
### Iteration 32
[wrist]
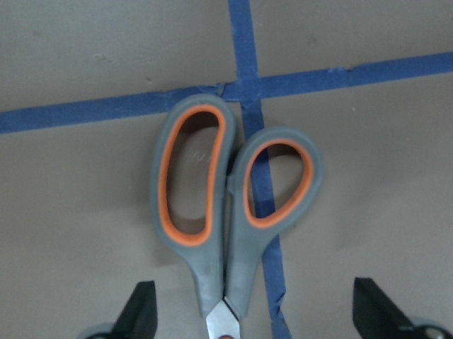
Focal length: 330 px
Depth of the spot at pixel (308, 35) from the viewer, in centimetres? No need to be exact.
16

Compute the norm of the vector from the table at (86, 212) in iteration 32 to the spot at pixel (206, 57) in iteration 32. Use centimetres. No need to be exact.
9


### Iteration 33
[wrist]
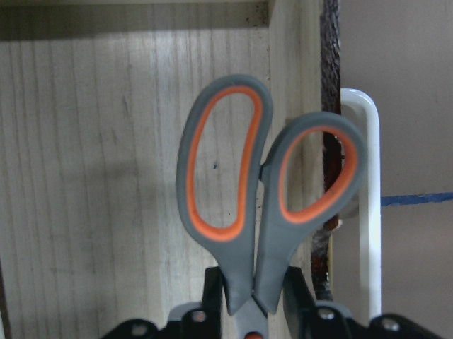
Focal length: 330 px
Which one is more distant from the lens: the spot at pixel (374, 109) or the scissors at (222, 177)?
scissors at (222, 177)

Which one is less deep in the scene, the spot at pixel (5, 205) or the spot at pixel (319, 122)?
spot at pixel (319, 122)

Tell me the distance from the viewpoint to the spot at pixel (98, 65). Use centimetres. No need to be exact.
20

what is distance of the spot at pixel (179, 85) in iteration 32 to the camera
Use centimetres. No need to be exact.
15


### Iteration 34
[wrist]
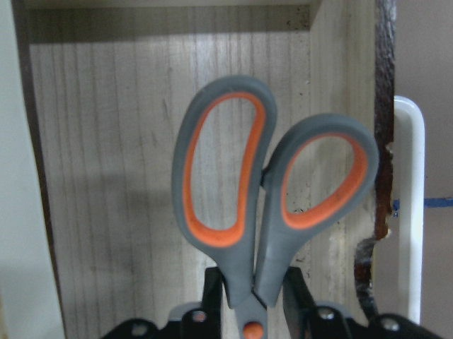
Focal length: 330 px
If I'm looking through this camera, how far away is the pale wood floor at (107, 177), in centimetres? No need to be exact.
21

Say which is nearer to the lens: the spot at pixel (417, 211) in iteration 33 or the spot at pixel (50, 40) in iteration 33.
spot at pixel (50, 40) in iteration 33

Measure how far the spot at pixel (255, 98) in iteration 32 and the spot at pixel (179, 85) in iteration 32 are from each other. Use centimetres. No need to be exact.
4

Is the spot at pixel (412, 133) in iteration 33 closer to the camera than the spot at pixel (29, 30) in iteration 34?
no

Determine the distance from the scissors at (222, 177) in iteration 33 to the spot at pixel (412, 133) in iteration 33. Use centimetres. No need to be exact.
23

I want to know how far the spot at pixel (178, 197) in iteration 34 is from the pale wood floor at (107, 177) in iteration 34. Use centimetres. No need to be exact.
9

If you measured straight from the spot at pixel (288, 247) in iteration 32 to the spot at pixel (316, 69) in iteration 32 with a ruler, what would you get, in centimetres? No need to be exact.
9

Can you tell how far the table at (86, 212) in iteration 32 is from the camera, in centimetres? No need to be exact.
16

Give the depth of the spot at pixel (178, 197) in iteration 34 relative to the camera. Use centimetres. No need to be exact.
15

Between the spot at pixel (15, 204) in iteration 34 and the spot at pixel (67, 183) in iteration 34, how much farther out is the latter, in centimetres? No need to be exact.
9

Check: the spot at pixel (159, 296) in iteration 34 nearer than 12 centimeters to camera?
no

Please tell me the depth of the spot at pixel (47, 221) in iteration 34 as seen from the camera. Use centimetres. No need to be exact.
13

